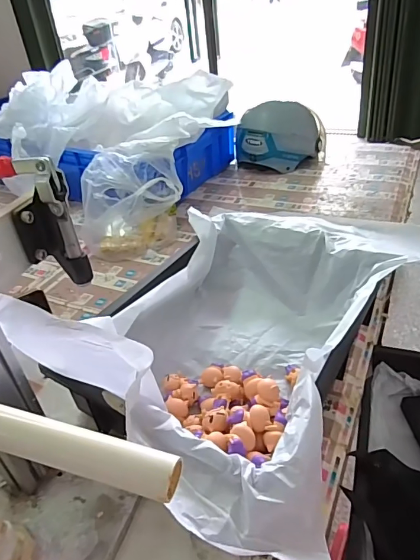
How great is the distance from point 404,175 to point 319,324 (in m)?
0.60

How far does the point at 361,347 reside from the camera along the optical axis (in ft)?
2.07

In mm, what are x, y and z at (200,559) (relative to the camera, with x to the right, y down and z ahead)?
(-9, 269, 414)

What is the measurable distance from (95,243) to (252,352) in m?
0.46

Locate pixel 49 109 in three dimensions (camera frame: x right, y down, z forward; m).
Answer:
(-0.412, -0.437, 1.109)

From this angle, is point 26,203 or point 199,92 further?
point 199,92

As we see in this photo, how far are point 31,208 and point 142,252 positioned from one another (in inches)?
18.65

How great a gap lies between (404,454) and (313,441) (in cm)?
39.8

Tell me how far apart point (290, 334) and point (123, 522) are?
0.32 metres

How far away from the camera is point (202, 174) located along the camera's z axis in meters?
1.12

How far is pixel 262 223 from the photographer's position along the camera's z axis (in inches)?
29.81

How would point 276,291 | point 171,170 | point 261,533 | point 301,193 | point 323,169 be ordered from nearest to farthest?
1. point 261,533
2. point 276,291
3. point 171,170
4. point 301,193
5. point 323,169

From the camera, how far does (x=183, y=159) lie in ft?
3.32

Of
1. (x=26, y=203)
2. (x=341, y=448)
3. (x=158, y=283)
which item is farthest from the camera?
(x=158, y=283)

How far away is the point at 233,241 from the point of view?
0.77 m

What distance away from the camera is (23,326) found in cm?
42.9

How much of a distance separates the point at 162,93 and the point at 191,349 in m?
0.84

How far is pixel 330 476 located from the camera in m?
0.48

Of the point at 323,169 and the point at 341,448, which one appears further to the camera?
the point at 323,169

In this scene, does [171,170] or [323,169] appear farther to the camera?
[323,169]

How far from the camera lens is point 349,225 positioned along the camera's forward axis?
0.87 meters

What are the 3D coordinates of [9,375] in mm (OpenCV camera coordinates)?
(-202, 96, 435)

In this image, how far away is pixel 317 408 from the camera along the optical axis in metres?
0.42
